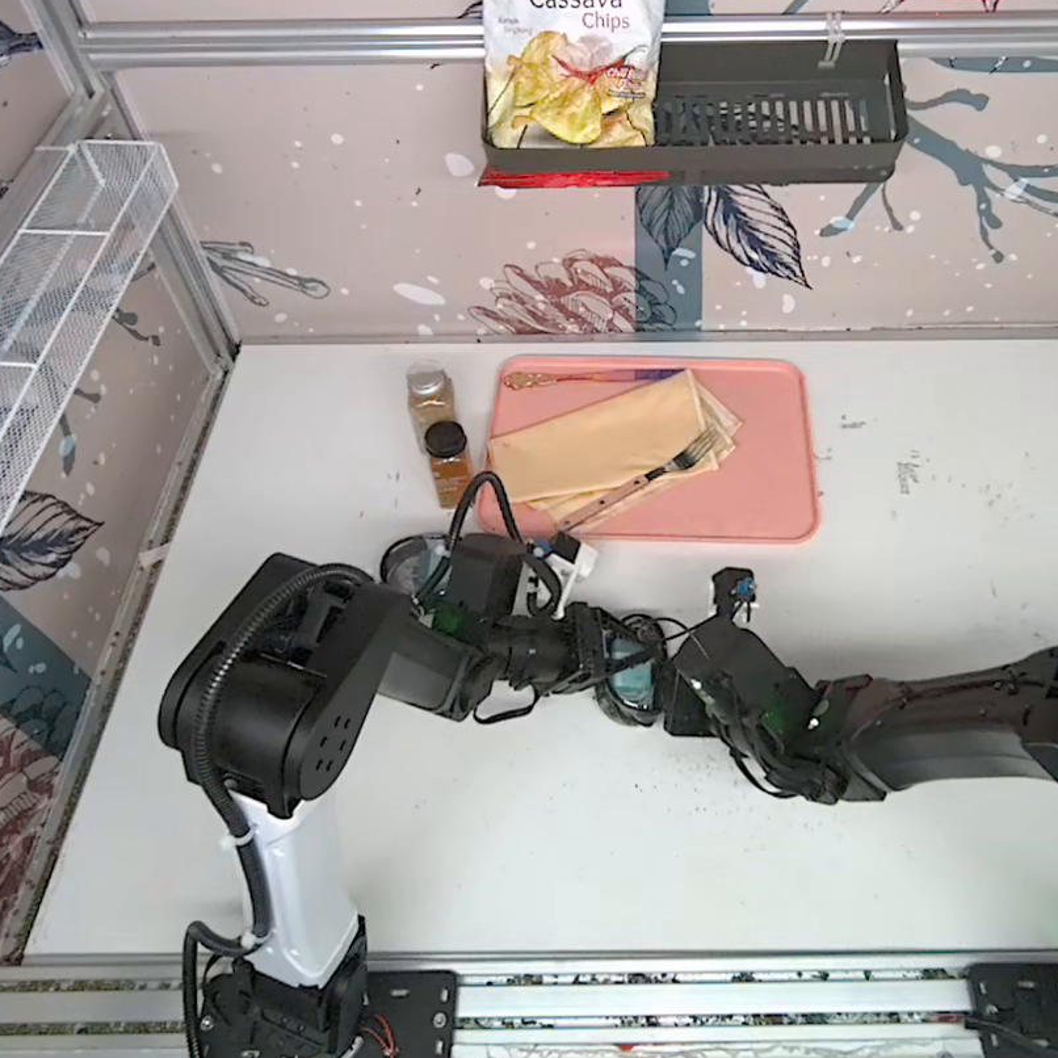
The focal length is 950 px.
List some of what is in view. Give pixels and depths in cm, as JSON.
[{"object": "white wire mesh basket", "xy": [80, 217], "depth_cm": 91.0}, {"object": "tan spice jar", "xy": [429, 393], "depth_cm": 104.8}]
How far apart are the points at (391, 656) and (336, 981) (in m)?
0.27
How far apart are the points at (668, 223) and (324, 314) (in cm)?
46.1
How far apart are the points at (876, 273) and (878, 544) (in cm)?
36.8
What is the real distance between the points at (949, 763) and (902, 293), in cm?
75.3
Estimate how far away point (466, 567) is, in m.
0.80
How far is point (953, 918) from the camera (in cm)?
81.4
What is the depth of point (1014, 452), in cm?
111.4
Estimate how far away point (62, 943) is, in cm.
80.0
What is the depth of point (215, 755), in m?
0.51
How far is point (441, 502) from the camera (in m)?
1.05
